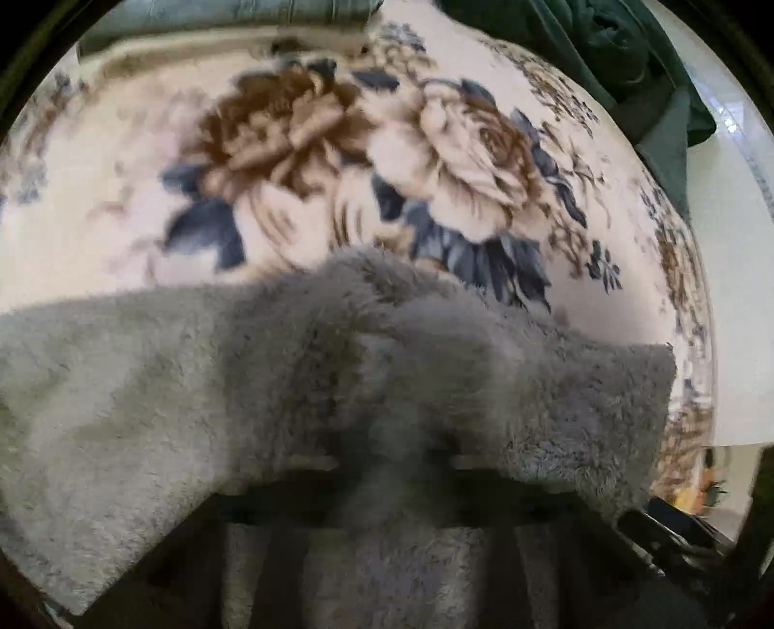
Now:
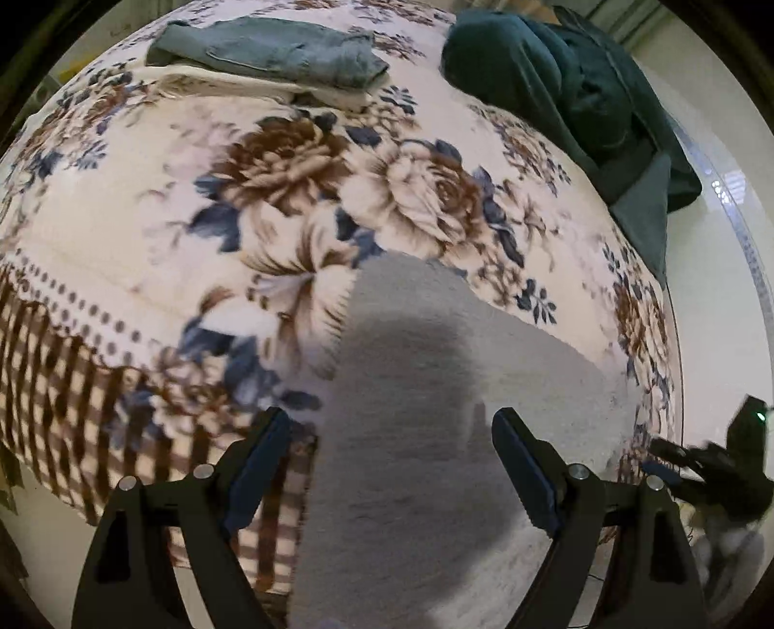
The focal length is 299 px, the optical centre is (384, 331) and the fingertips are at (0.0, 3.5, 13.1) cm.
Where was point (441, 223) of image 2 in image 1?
[499, 182]
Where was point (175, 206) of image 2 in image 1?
[140, 218]
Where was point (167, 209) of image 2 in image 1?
[130, 225]
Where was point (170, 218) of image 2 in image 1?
[135, 237]
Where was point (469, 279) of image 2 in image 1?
[542, 251]
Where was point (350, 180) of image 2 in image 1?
[377, 136]
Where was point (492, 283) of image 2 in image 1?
[564, 252]
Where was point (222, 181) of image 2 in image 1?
[199, 168]
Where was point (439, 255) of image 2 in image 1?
[507, 224]
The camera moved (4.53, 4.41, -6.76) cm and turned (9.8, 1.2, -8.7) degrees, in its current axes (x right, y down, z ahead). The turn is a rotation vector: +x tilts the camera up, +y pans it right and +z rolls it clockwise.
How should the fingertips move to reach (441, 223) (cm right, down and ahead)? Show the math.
In image 1: (499, 182)
Lens distortion: too large to triangulate
Depth by eye ≈ 30.2 cm
Right of the camera ≈ 6.1 cm
Down from the camera ≈ -11.6 cm
From the fingertips = (right, down, depth) - fingertips = (6.1, -11.6, 30.2) - (0.0, 3.5, 13.1) = (6.1, -15.1, 17.1) cm
Would the fingertips close on that exact spot? no
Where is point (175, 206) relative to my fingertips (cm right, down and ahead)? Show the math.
In image 1: (140, 218)
Lens distortion: noticeable, but triangulation still works here
Without the rotation = (140, 218) rotated by (-9.8, -1.2, 8.7) degrees = (159, 238)
Disparity in y = 238 - 206 = 32 px
Pixels from centre = 238 - 331 = -93 px
Depth = (focal length · move down - pixels from centre · move ahead) / disparity = (299 · 4.41 - (-93) · (-6.76)) / 32 = (1318.59 - 628.68) / 32 = 689.91 / 32 = 21.6 cm
Right of the camera ≈ -20.0 cm
Down from the camera ≈ -11.9 cm
From the fingertips = (right, down, depth) - fingertips = (-20.0, -11.9, 21.6) - (0.0, 3.5, 13.1) = (-20.0, -15.4, 8.5) cm
Would the fingertips close on that exact spot? no
